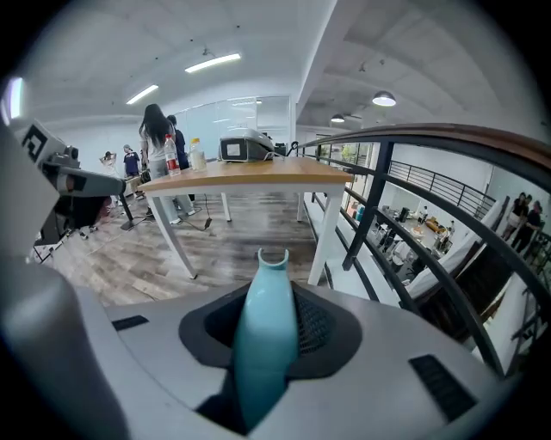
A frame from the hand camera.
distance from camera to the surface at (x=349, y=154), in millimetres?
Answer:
Approximately 5735 millimetres.
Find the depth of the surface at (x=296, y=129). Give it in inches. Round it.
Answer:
Depth: 218 inches.
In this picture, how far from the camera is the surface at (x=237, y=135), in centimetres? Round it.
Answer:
77 centimetres from the camera.
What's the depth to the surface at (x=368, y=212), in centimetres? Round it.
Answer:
62 centimetres, roughly.
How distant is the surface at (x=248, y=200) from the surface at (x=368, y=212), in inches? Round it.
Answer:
Somewhere around 78 inches.
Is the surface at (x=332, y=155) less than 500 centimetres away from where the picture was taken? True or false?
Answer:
False
